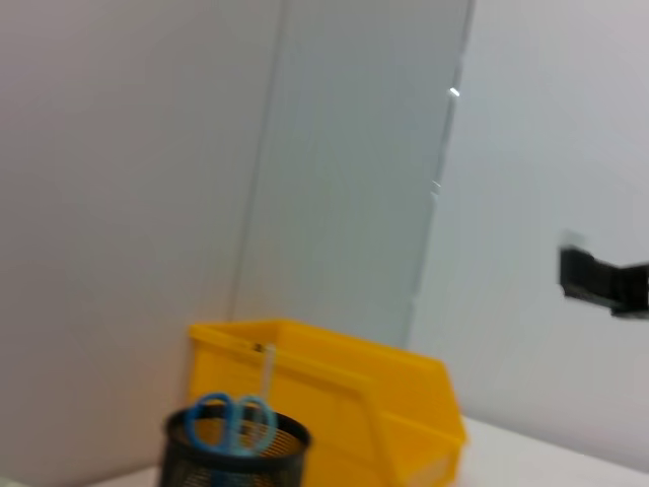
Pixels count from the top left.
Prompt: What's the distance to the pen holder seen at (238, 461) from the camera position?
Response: 0.303 meters

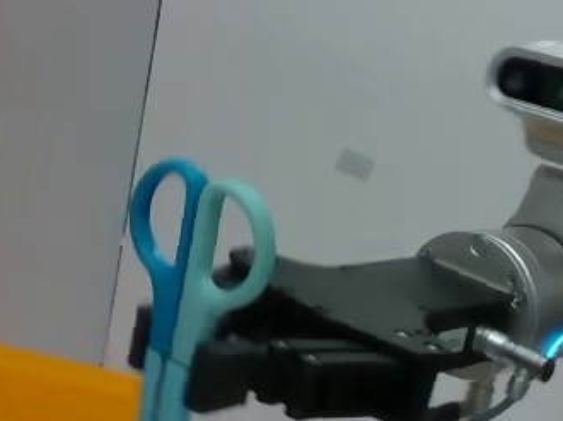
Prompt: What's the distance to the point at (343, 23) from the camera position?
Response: 0.884 meters

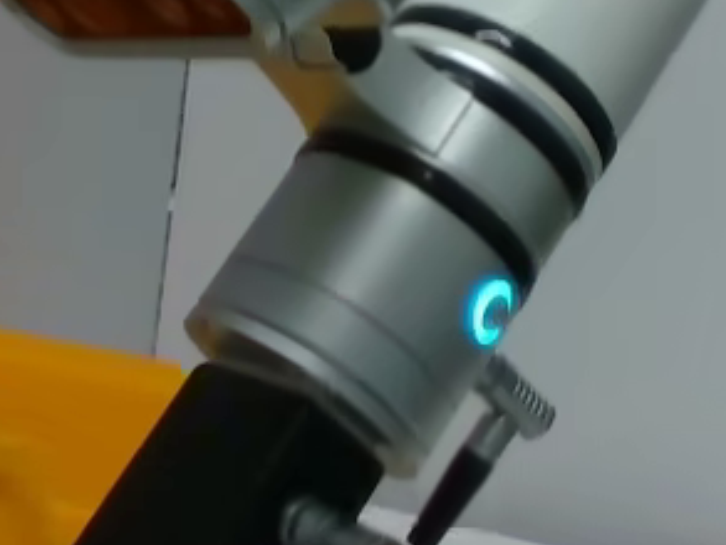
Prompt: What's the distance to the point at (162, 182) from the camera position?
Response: 0.910 meters

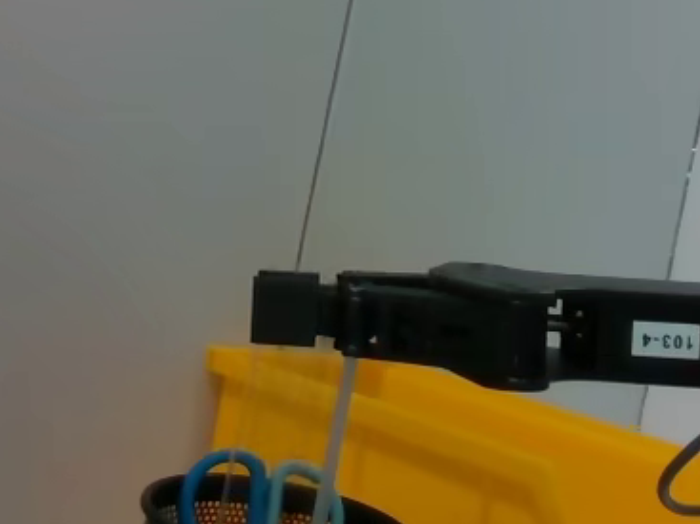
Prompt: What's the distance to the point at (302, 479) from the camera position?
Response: 0.376 meters

